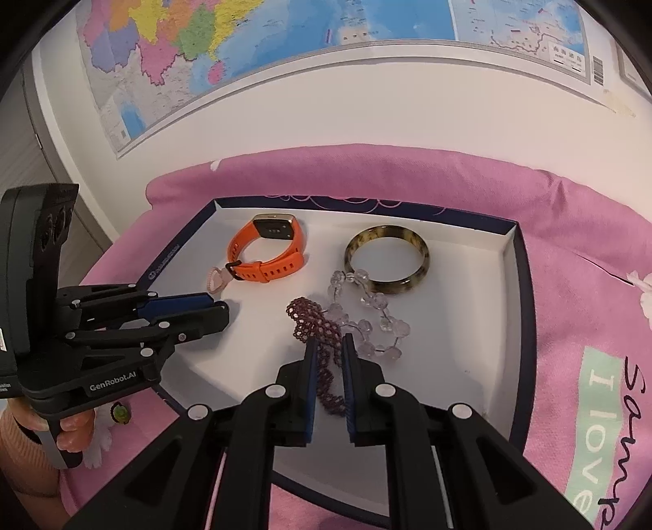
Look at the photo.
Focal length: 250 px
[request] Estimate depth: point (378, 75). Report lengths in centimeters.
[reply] 17.0 cm
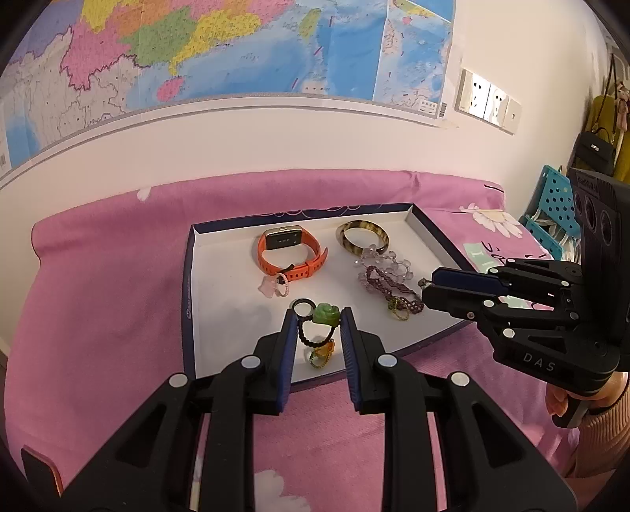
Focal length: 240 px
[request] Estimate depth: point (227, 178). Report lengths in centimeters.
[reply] 30.4 cm
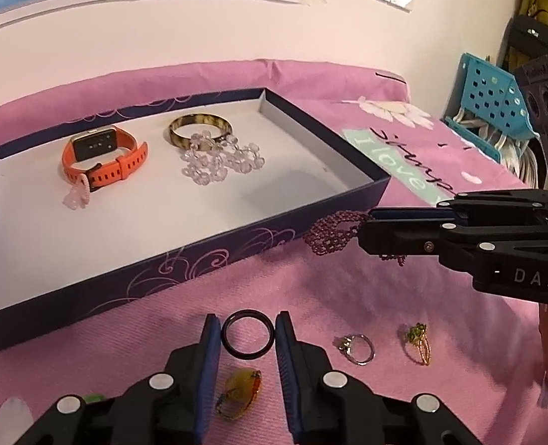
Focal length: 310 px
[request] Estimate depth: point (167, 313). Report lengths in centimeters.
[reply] 15.1 cm
